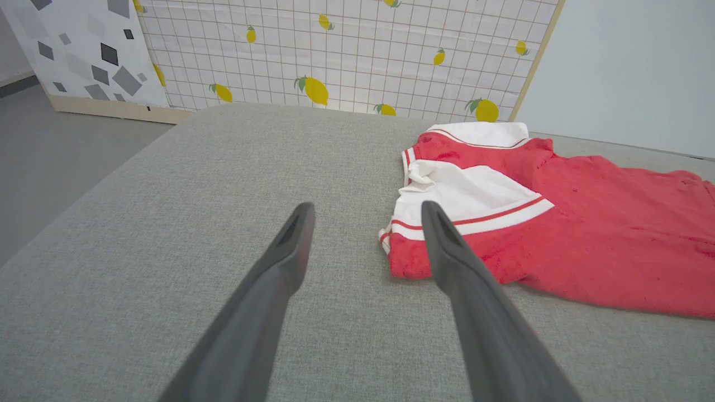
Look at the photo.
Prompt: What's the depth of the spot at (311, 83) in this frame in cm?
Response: 93.0 cm

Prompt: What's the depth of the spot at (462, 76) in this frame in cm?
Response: 87.0 cm

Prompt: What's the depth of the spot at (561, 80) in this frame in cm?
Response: 100.9 cm

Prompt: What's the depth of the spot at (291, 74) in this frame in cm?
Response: 91.7 cm

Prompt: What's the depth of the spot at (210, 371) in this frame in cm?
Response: 5.1 cm

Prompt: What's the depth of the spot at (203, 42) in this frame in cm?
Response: 87.6 cm

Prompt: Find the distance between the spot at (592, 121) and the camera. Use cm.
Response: 109.2 cm

